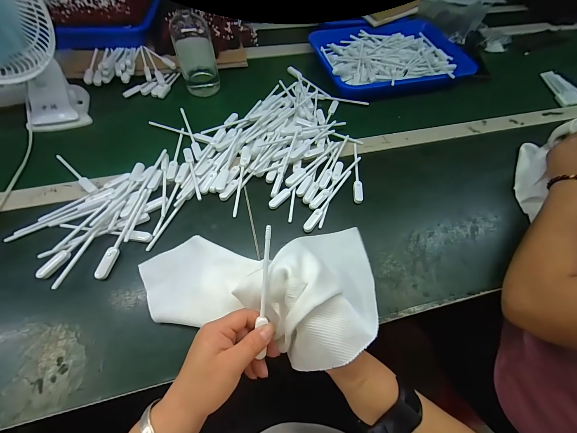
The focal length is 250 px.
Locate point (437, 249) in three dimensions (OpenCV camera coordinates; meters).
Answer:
(0.234, 0.053, 0.393)

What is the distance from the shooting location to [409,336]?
754mm

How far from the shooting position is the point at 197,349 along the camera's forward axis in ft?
0.80

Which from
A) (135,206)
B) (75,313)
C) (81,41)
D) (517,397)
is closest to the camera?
(75,313)

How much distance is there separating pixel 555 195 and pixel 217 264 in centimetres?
52.8

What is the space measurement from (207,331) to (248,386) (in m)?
0.26

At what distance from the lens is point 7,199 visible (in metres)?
0.41

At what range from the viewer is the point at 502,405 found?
45.8 centimetres

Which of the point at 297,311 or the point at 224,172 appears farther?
the point at 224,172

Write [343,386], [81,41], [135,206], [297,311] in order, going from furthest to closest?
[81,41] > [135,206] > [343,386] > [297,311]

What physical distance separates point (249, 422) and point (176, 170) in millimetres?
441

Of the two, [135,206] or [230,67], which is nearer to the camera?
[135,206]

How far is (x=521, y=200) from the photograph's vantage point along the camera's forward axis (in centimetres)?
44.9

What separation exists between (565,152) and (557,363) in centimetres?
34.2

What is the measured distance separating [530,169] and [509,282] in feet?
0.91

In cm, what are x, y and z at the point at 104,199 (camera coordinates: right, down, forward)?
(-29.2, -2.6, 40.3)

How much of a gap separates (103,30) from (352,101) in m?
0.61

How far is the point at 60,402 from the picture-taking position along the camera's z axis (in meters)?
0.28

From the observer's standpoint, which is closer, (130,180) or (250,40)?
(130,180)

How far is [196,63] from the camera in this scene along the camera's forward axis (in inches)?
21.55

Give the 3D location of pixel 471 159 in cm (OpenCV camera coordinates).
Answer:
(36.4, -11.3, 50.1)

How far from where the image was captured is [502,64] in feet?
2.50

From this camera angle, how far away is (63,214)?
1.292ft
